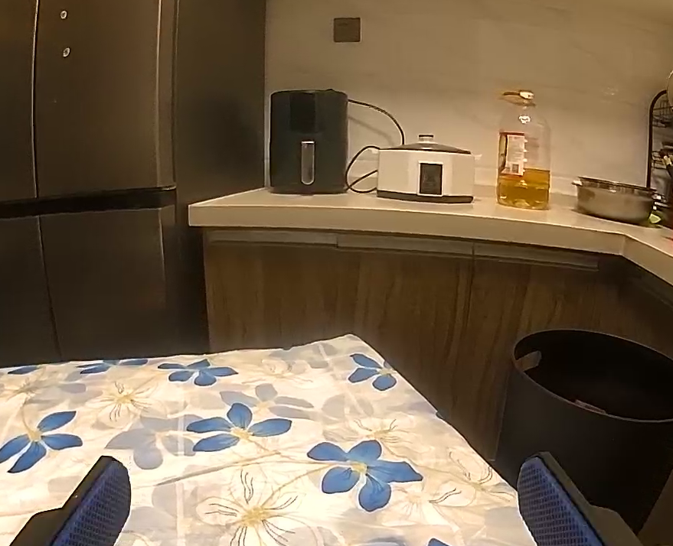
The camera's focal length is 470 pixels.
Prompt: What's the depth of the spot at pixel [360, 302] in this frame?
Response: Estimated at 1.04 metres.

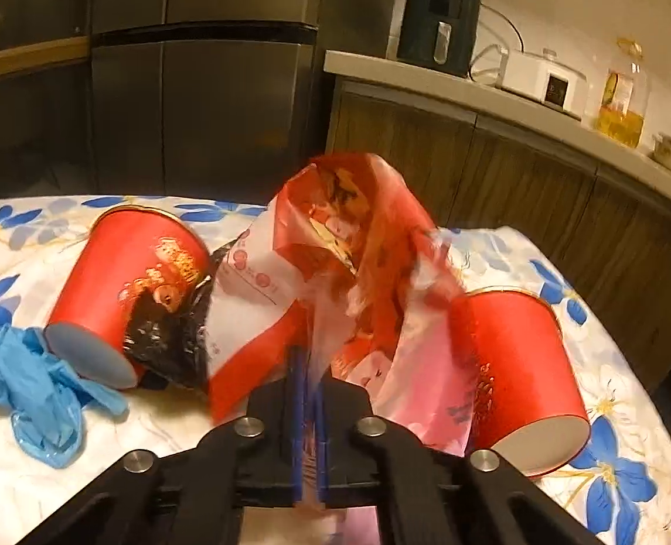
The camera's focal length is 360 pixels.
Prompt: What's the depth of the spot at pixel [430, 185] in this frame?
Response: Estimated at 0.76 metres.

